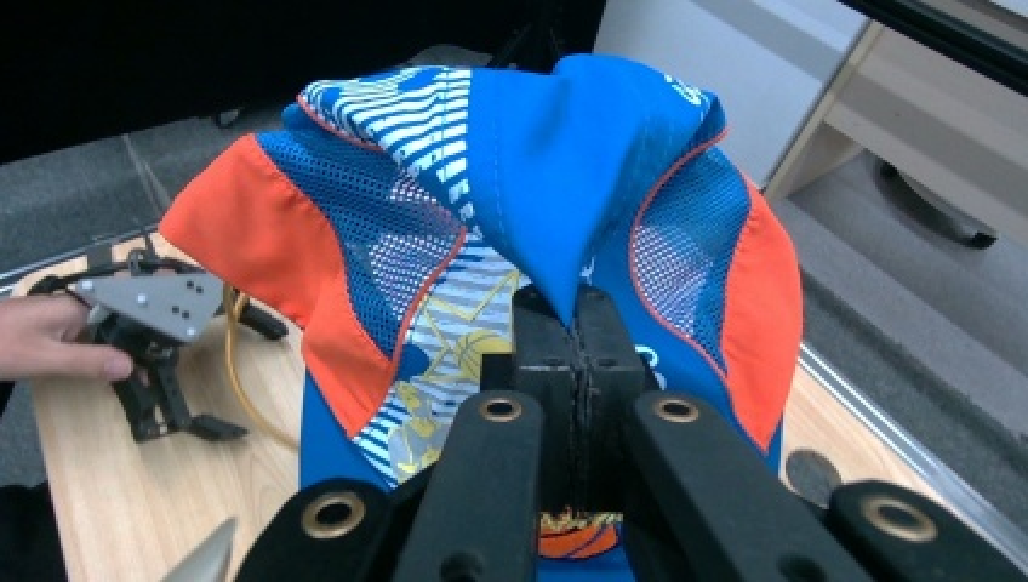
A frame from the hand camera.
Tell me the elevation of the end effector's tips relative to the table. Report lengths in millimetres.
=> 335 millimetres.
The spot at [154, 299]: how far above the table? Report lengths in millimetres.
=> 136 millimetres.
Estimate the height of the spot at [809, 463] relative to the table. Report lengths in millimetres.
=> 0 millimetres.
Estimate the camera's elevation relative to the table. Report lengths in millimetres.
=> 428 millimetres.
